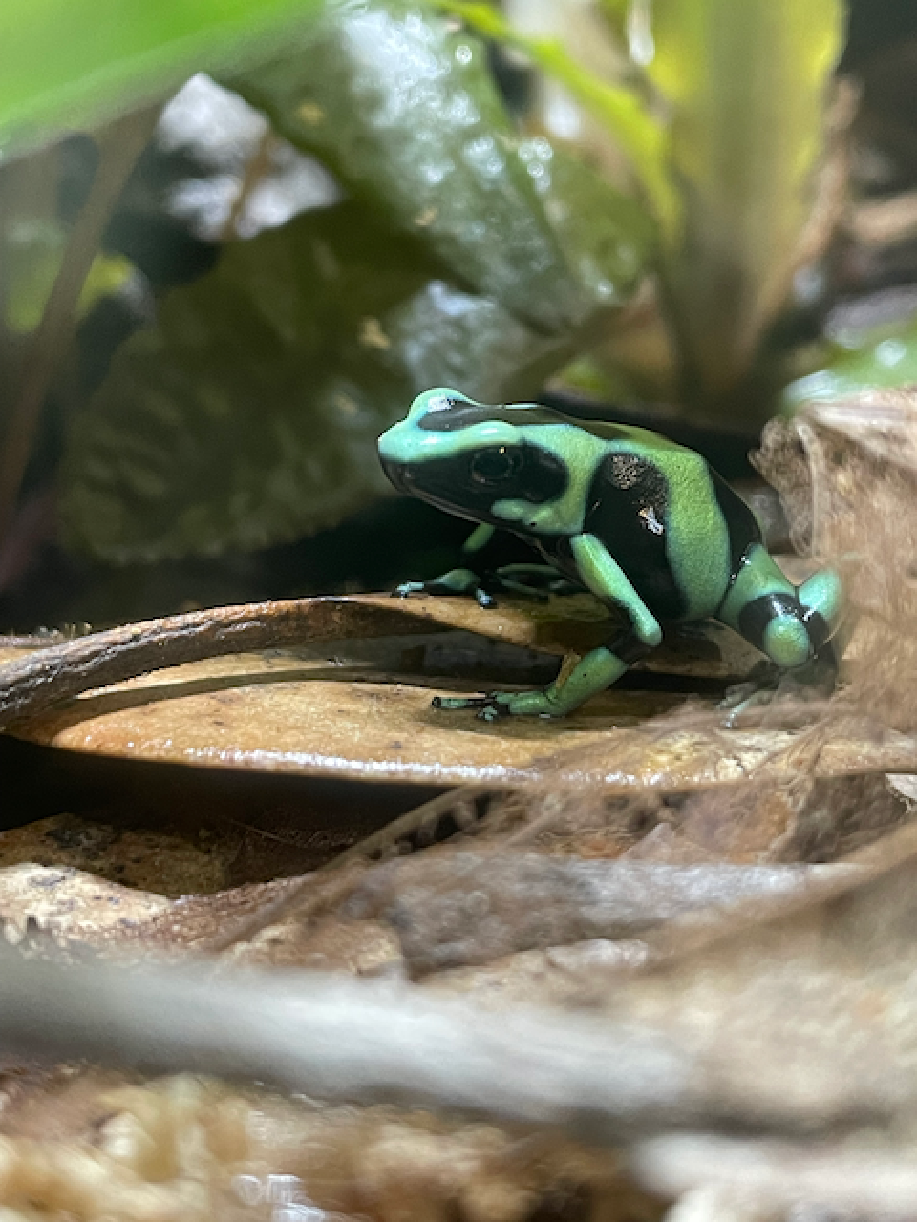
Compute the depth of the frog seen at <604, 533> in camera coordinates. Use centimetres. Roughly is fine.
10
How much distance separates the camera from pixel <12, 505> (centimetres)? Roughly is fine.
13
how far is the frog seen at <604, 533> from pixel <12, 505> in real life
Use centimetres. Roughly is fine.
6
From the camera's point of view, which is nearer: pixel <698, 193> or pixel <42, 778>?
pixel <42, 778>
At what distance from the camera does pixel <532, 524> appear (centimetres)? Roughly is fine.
10
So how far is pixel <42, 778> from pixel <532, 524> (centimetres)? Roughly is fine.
4
